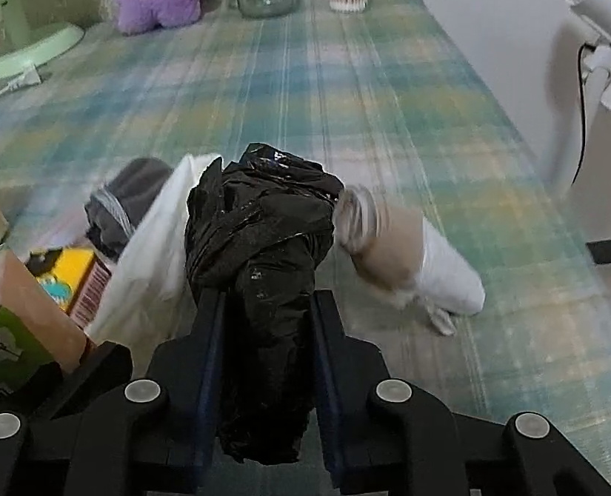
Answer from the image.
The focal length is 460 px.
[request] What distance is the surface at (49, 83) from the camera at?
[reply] 459 millimeters
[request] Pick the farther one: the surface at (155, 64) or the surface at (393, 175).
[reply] the surface at (155, 64)
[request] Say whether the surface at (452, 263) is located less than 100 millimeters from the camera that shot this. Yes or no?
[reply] no
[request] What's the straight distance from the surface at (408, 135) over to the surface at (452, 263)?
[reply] 163 millimeters
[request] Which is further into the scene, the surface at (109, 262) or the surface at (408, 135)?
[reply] the surface at (408, 135)
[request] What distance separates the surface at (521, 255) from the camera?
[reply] 225 millimeters
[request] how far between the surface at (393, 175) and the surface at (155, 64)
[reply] 319 millimeters
